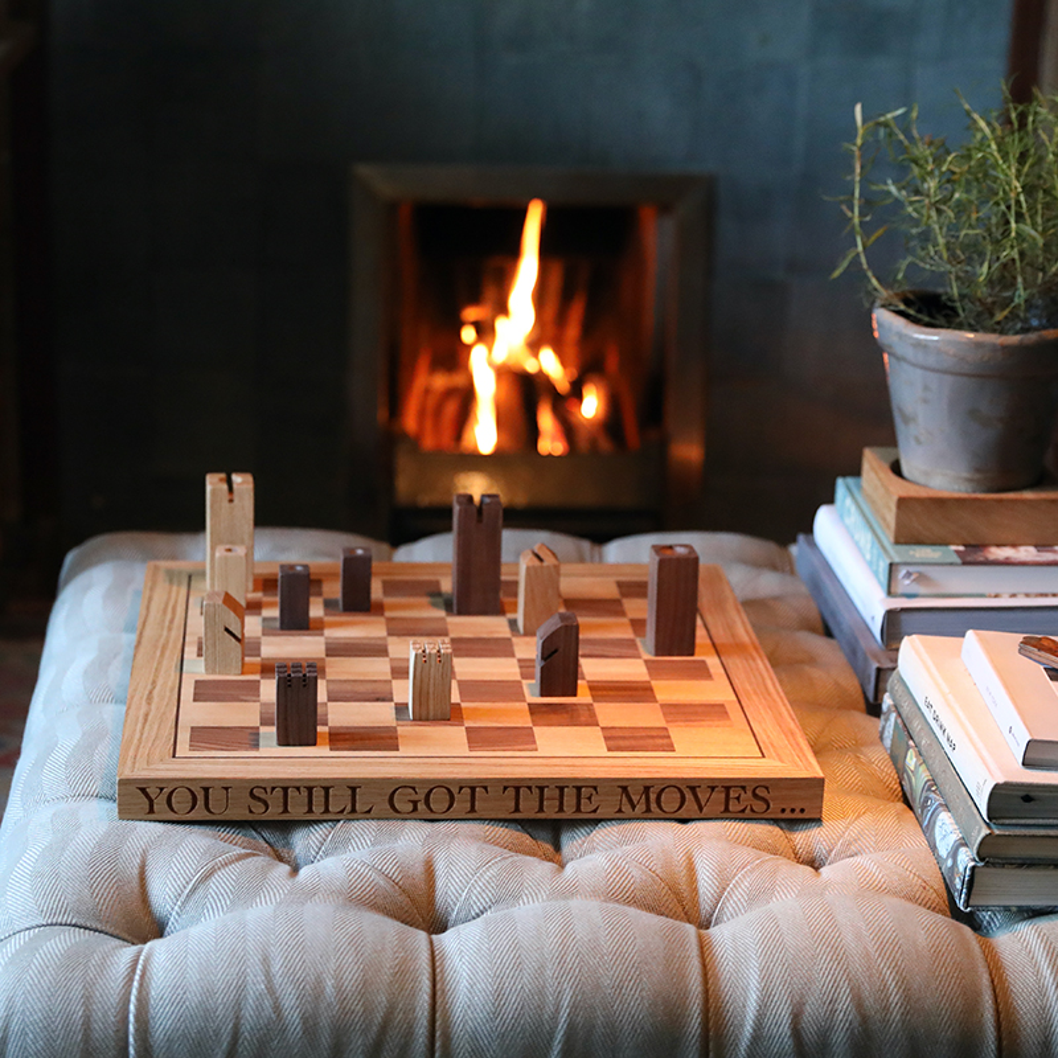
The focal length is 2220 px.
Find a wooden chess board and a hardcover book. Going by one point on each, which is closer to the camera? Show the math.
Wooden chess board: pixel (493, 710), depth ≈ 128.2 cm
Hardcover book: pixel (845, 622), depth ≈ 145.0 cm
Compare the depths: 128.2 < 145.0
Closer: wooden chess board
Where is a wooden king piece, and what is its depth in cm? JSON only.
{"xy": [229, 521], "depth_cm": 142.3}
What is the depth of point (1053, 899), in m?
1.168
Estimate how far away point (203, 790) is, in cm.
119.8
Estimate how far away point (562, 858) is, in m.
1.206
